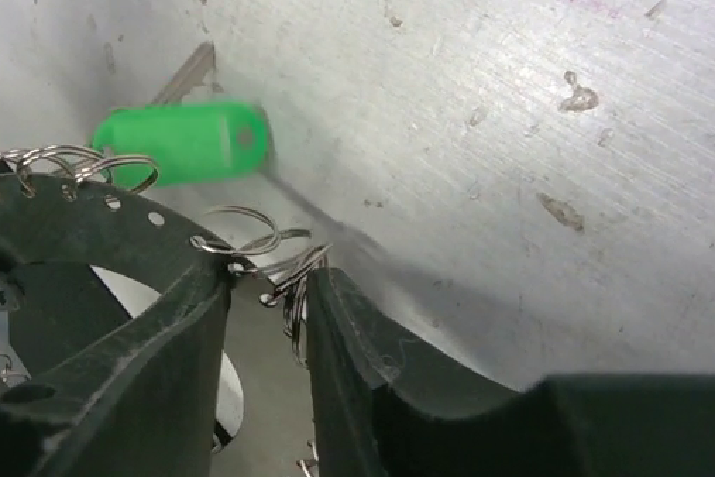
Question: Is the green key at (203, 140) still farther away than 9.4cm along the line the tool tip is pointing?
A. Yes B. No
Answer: B

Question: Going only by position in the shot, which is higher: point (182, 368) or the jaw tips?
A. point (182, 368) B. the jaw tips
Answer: B

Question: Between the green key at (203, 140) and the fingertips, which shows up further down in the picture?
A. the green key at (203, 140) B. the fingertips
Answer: B

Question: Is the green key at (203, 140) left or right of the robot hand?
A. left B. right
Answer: A

